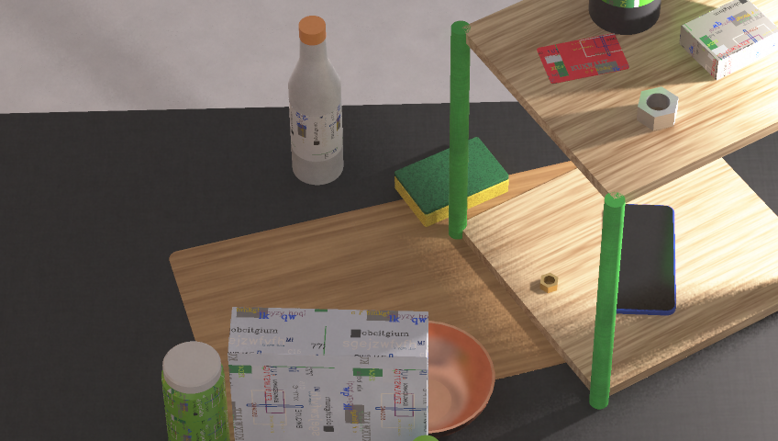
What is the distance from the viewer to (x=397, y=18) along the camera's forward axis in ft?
14.543

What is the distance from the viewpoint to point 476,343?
300.2cm

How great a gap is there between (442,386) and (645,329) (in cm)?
23.6

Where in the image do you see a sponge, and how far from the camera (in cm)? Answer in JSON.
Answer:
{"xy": [433, 182], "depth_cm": 318.3}

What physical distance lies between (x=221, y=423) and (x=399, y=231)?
38.1 cm

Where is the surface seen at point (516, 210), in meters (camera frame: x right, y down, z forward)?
(0.147, -0.011, 3.172)

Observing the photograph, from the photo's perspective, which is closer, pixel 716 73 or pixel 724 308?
pixel 716 73

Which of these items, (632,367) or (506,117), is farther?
(506,117)

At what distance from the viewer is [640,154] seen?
2.800 meters

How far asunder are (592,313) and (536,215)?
0.157 m

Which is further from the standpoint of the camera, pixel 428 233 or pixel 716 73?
pixel 428 233

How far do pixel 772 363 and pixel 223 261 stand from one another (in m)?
0.628

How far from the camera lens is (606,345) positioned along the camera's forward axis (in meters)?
2.918

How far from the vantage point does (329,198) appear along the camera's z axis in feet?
10.518

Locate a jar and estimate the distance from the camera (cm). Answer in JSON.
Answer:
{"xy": [194, 393], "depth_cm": 285.2}

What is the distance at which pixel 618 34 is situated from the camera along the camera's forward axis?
2.914 metres

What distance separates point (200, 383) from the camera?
284.2 centimetres

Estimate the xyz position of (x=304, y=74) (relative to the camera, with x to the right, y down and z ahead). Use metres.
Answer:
(-0.095, -0.163, 3.103)

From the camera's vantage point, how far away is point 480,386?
9.827 ft
